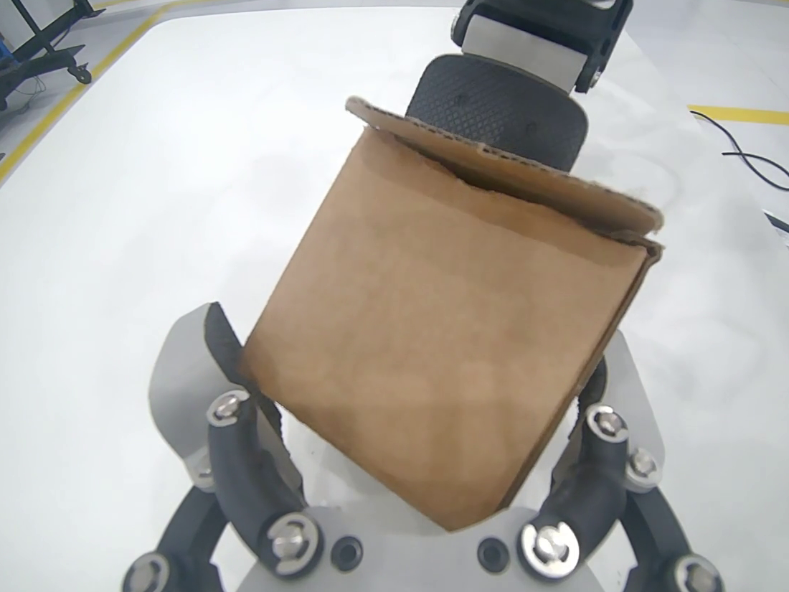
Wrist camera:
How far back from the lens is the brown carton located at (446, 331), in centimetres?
8.9 cm

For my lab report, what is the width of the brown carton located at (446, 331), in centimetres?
8.4 cm

